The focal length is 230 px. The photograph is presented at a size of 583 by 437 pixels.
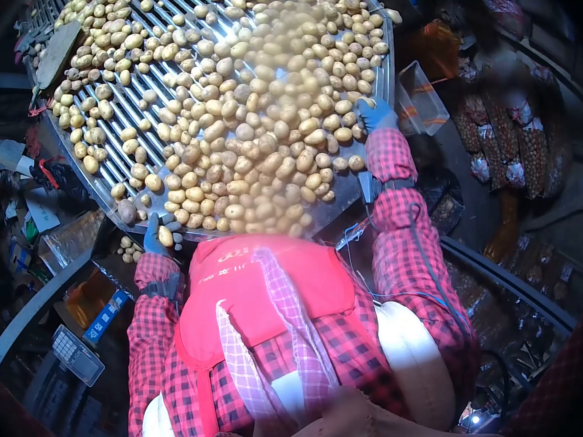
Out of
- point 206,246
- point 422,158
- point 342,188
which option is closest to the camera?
point 206,246

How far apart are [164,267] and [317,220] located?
435 mm

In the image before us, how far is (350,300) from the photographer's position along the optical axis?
22.8 cm

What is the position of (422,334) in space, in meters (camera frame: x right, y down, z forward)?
(0.134, 0.119, 0.178)

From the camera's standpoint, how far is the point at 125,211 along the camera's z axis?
18.33 inches

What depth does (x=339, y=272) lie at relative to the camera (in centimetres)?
28.4

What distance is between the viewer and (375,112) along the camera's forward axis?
44.2 centimetres

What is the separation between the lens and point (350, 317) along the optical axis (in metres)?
0.206

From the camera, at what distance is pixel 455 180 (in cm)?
127.8

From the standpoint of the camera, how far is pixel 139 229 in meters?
0.499

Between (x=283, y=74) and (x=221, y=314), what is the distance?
20.65 inches

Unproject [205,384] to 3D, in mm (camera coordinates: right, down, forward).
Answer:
(-79, 154, 154)

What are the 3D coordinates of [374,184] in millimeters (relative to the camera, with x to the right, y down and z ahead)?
(168, -68, 430)

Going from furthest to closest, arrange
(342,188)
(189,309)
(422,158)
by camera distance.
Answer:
1. (422,158)
2. (342,188)
3. (189,309)

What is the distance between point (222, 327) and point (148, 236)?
1.229 ft

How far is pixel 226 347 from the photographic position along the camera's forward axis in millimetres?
170

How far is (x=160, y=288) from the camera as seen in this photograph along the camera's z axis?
40.8 cm

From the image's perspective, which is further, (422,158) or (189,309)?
(422,158)

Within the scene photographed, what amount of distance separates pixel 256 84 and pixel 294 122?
0.435 feet

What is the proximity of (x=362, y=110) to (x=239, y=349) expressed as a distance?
50.5 cm

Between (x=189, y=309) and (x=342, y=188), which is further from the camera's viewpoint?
(x=342, y=188)

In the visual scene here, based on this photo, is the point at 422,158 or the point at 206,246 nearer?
the point at 206,246

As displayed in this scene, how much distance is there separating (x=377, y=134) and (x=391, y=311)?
356 millimetres
